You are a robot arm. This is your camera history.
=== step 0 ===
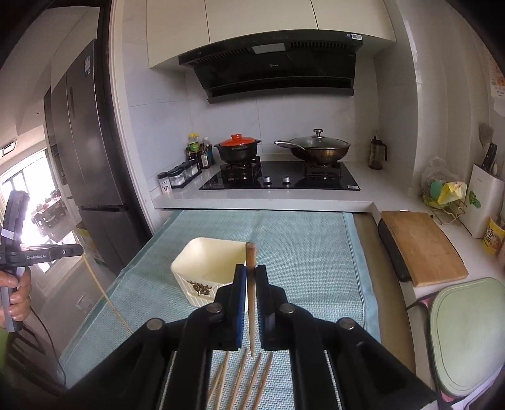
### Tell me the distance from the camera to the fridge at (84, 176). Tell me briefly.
942 mm, roughly.

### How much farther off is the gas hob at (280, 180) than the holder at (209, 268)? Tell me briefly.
Around 424 mm, I think.

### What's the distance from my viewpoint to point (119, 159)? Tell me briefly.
The depth is 773 mm.

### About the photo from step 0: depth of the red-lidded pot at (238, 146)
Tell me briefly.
Somewhere near 929 mm.

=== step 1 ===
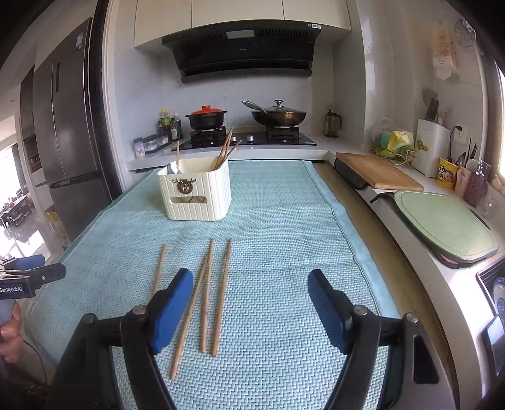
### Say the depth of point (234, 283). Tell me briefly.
That's 309 mm.

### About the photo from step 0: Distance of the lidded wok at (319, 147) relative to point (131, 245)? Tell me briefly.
About 1258 mm apart.

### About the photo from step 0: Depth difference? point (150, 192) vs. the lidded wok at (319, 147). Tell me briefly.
150 mm, approximately.

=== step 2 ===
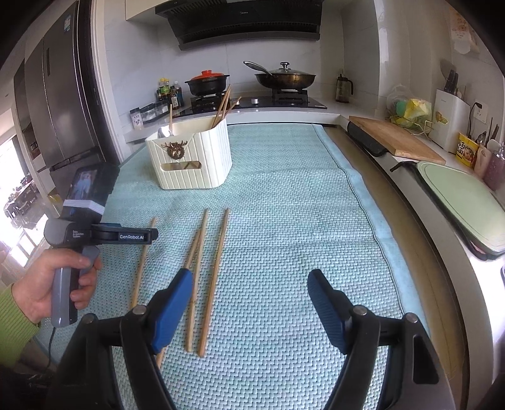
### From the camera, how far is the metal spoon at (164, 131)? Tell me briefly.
Looks like 405 mm.

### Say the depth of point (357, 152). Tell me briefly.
The depth is 508 mm.

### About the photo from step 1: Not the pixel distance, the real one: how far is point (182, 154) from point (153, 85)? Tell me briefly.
I'd say 728 mm.

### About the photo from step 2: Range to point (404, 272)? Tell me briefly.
Maybe 210 mm.

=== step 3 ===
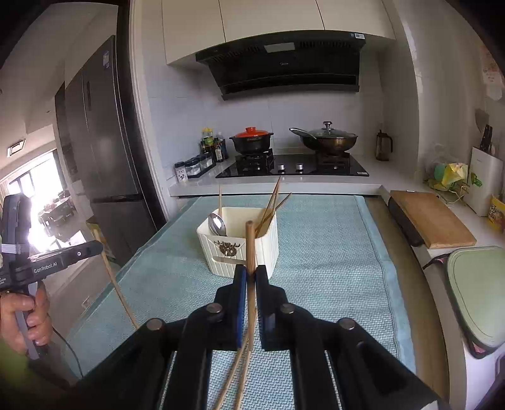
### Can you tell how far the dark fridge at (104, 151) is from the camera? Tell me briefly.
The depth is 926 mm.

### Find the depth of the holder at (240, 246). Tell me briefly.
Its depth is about 388 mm.

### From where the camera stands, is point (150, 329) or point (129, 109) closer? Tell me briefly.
The closer one is point (150, 329).

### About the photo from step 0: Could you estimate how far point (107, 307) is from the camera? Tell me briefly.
That's 430 mm.

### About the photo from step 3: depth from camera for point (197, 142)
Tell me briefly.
That's 1225 mm.

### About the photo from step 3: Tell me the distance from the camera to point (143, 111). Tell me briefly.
About 735 mm.

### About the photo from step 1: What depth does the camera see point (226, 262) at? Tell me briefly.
Depth: 345 mm.

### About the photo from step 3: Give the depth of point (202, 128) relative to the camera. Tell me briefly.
Roughly 1273 mm.

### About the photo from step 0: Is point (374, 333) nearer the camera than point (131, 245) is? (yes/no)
yes

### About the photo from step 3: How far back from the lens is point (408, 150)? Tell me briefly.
I'd say 690 mm.

